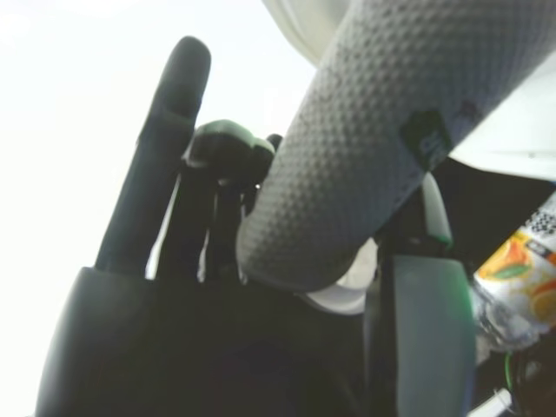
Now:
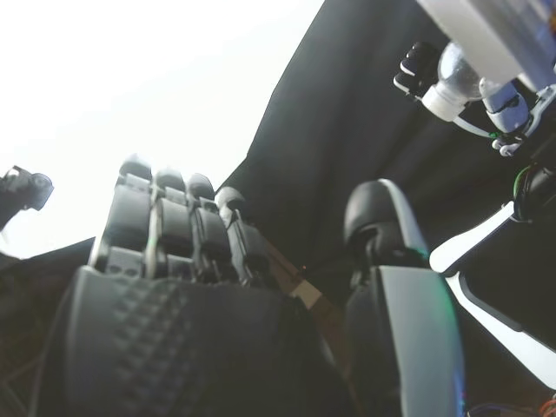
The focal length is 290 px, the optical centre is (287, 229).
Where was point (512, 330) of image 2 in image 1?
out of view
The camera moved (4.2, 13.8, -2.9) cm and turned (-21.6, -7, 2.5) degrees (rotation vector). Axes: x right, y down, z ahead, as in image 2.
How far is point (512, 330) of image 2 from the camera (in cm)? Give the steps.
Same point in image 1: out of view, so can't triangulate
Depth ≈ 43.2 cm
